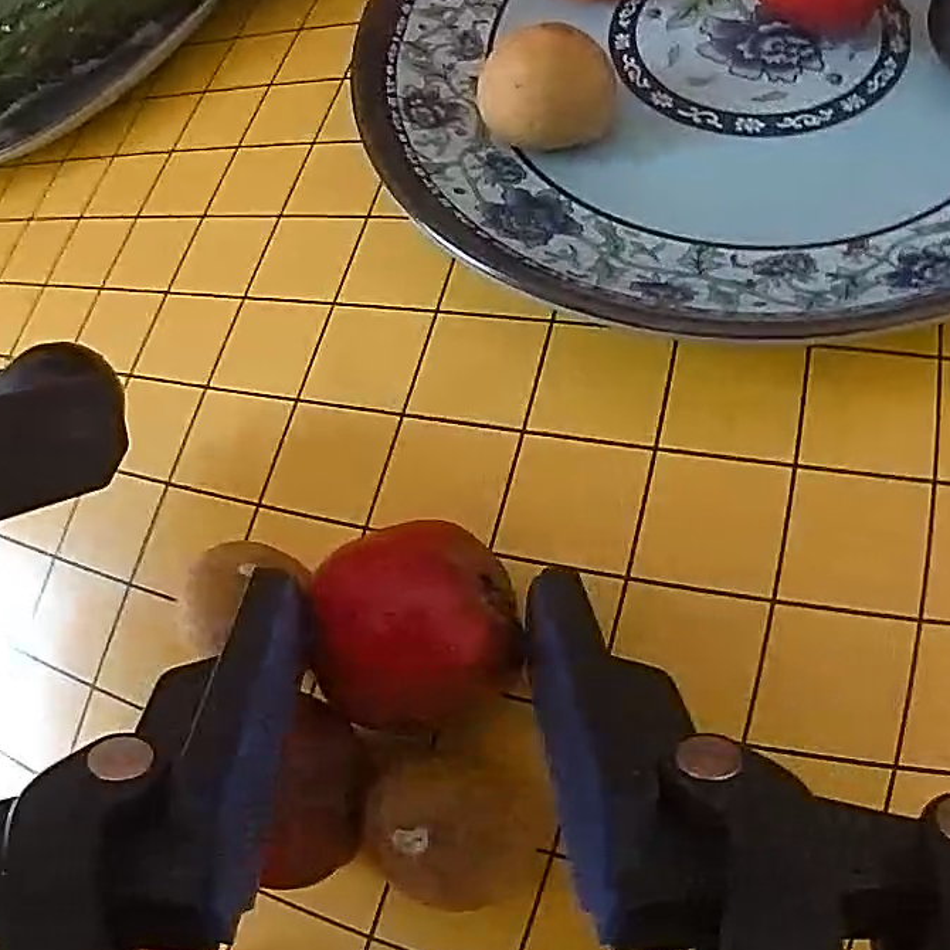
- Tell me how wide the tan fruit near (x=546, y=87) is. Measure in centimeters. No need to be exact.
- 3 centimeters.
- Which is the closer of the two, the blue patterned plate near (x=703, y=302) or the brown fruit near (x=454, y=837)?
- The brown fruit.
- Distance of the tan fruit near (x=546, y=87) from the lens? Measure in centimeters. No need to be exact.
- 16 centimeters.
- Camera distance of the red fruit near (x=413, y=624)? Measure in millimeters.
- 110 millimeters.
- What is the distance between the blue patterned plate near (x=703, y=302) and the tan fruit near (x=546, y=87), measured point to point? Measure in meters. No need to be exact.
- 0.05 meters.
